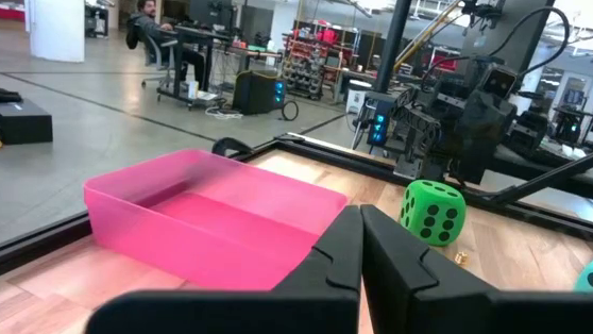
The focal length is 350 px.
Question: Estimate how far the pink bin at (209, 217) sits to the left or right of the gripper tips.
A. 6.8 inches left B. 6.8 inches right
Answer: A

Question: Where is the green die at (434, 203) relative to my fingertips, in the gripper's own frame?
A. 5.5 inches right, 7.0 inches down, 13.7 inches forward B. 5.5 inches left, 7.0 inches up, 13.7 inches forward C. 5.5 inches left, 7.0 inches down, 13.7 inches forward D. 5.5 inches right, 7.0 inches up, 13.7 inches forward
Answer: A

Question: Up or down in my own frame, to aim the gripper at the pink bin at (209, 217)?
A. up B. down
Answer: B

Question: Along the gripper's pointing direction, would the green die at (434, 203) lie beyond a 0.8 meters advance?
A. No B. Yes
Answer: A

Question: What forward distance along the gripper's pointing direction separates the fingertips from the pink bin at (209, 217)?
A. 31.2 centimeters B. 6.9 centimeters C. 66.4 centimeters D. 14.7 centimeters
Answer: A

